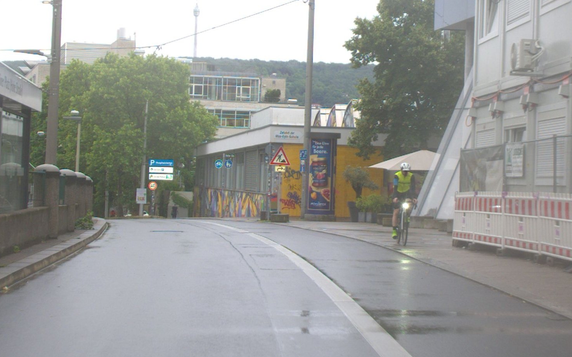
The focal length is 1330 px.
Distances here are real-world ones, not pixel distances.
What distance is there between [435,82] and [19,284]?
153 feet

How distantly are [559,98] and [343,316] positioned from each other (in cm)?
1014

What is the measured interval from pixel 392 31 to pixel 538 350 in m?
51.4

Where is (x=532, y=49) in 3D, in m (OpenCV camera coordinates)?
(4.00, -2.09, 21.62)

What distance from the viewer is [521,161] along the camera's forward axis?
23.9 m

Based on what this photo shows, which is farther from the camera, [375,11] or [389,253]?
[375,11]

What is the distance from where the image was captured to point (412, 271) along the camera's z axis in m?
19.3

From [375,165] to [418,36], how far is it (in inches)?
298

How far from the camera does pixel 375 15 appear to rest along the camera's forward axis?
61369mm

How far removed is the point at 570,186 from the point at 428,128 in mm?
40863

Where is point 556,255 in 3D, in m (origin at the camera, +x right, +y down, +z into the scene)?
(4.27, 1.20, 21.05)

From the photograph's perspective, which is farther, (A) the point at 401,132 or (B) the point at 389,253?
(A) the point at 401,132

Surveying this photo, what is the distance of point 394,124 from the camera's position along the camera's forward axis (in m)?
63.0

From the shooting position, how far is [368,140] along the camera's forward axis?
62246mm

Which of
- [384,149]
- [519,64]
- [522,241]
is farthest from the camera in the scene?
[384,149]

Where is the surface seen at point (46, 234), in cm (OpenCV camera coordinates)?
(-420, 98, 2327)

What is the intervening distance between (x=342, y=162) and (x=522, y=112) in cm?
3814

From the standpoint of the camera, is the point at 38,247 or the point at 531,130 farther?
the point at 531,130

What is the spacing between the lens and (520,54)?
72.8ft

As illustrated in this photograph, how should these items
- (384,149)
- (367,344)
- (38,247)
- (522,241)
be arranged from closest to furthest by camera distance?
(367,344) < (38,247) < (522,241) < (384,149)

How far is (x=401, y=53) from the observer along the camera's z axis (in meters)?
61.5

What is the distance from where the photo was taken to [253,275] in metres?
17.9

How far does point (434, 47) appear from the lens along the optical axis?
198 ft
